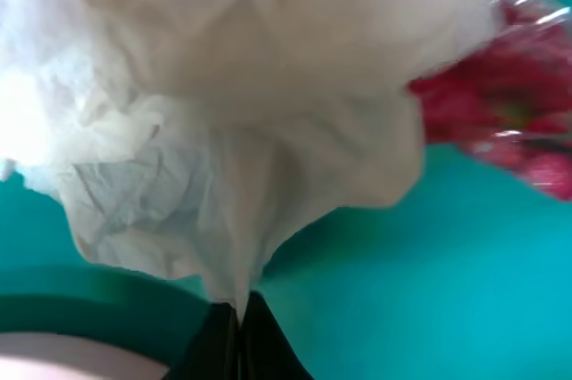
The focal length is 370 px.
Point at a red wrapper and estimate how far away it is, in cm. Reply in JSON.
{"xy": [519, 118], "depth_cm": 7.9}
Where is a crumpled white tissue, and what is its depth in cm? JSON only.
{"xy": [215, 141], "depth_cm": 8.6}
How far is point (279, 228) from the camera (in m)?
0.093
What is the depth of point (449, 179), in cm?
8.6
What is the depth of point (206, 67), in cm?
8.2
